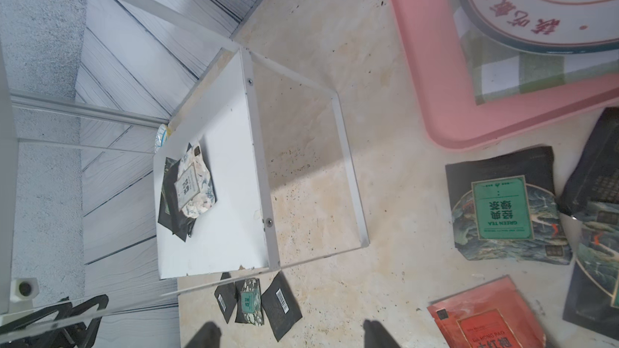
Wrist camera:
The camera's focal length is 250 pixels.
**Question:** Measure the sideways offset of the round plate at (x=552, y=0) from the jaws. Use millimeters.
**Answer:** 193 right

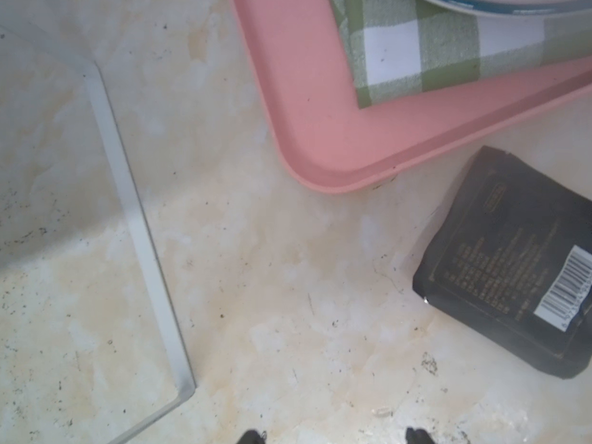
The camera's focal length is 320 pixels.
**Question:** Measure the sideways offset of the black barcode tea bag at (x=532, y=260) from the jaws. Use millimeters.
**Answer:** 91 right

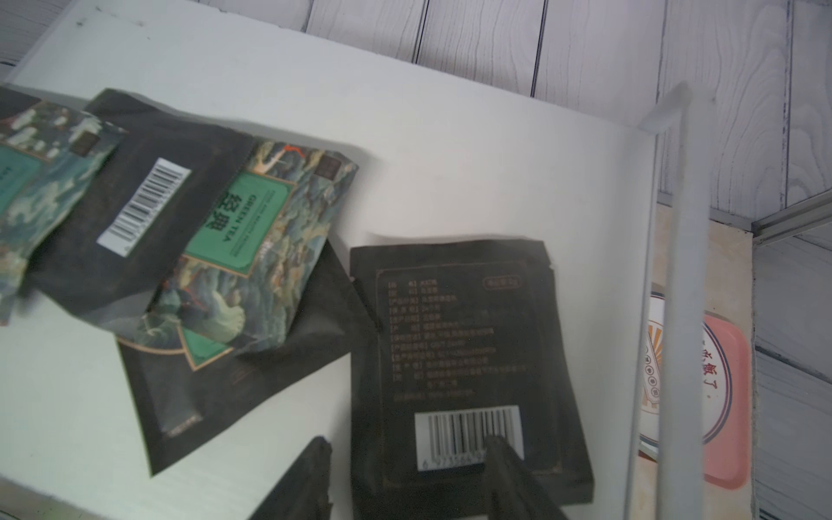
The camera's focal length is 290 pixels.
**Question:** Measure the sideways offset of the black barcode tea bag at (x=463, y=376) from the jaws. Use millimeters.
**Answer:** 17 right

